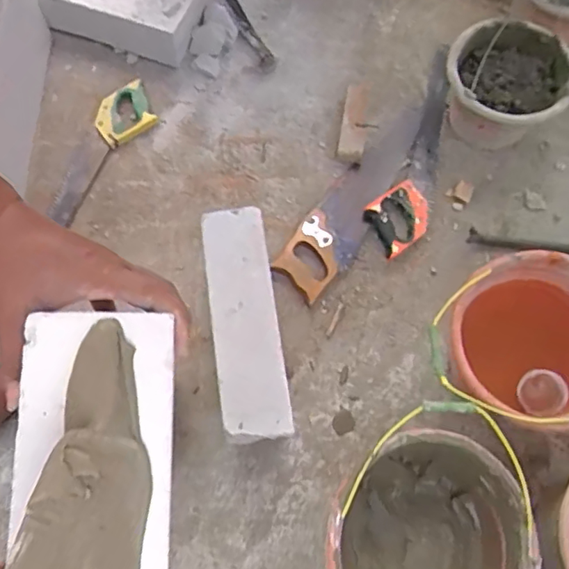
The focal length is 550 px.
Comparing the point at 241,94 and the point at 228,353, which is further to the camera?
the point at 241,94

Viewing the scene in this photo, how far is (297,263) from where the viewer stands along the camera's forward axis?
1.03 metres

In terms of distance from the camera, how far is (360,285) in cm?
104.9

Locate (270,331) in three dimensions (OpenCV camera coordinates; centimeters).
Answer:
(-2.1, 6.9, 80.3)

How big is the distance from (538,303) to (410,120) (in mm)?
459

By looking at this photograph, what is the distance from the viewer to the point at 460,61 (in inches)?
45.31

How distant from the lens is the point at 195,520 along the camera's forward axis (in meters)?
0.89

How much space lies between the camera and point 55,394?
14.03 inches

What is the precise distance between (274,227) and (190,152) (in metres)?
0.25

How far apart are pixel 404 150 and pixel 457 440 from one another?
635 millimetres

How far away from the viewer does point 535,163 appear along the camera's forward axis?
117.3 cm

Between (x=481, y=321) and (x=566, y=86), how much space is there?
49.9 centimetres

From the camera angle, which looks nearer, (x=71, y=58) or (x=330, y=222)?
(x=330, y=222)

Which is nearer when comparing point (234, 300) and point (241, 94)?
point (234, 300)

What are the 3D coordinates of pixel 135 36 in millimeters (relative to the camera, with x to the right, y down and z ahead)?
(-315, -524, 1152)

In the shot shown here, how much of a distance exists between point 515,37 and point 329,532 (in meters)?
0.99

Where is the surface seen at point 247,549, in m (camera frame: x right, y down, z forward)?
(-0.060, 0.430, 0.883)

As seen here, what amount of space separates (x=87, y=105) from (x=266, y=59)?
0.40 m

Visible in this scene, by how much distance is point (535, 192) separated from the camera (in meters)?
1.16

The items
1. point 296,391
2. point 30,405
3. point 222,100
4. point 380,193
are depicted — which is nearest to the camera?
point 30,405

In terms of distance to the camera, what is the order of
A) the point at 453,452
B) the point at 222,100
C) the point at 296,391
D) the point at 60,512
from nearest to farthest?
1. the point at 60,512
2. the point at 453,452
3. the point at 296,391
4. the point at 222,100

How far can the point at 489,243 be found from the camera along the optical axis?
1.09 metres

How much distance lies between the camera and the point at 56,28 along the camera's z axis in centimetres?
120.9
